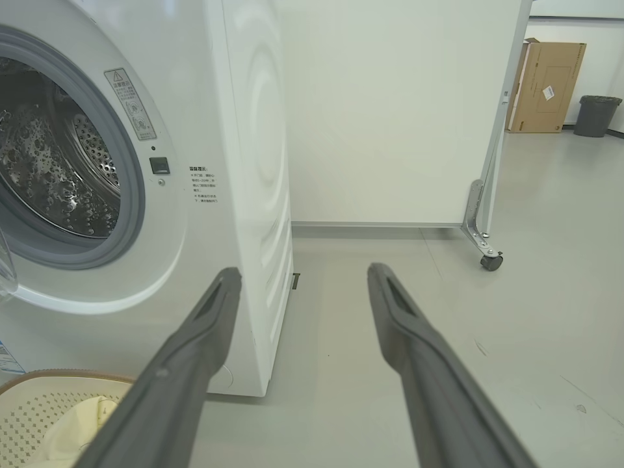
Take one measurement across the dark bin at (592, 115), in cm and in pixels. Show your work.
Physical size ~ 24.4 cm
Edge pixels: (578, 112), (611, 119)
Apparent size = sqrt((611 - 578)**2 + (119 - 112)**2) = 34 px
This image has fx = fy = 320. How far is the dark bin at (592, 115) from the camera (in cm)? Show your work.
Distance from the camera = focal length * physical size / apparent size = 320 * 24.4 / 34 = 229.6 cm
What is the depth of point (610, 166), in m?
1.772
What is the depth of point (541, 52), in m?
2.323
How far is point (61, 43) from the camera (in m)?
0.331
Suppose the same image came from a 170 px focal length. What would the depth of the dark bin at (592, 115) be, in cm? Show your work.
Distance from the camera = focal length * physical size / apparent size = 170 * 24.4 / 34 = 122.0 cm
